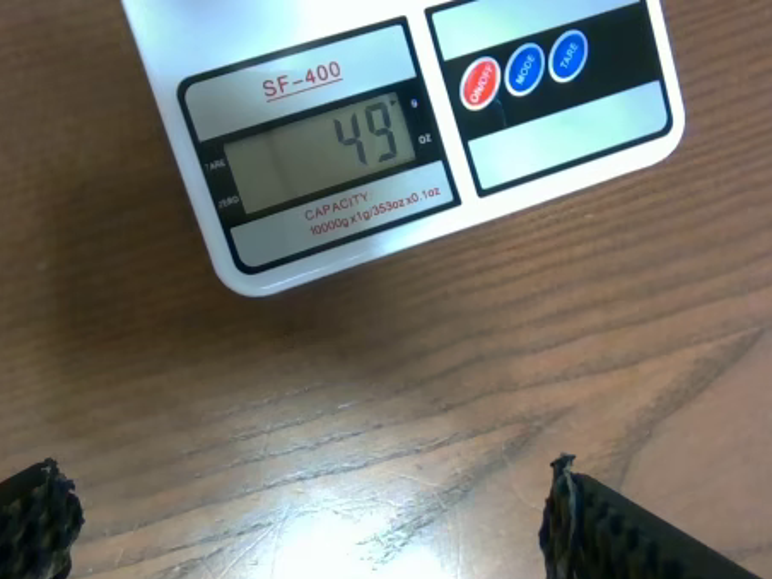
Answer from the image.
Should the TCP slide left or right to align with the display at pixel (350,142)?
right
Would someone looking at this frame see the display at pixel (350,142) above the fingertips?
yes
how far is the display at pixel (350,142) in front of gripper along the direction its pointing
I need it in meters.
0.088 m
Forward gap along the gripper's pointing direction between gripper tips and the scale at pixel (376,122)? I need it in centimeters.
9.1 cm
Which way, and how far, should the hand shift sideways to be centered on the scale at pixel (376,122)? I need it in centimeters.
right 1.8 cm
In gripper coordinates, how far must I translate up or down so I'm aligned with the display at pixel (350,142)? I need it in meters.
up 0.046 m
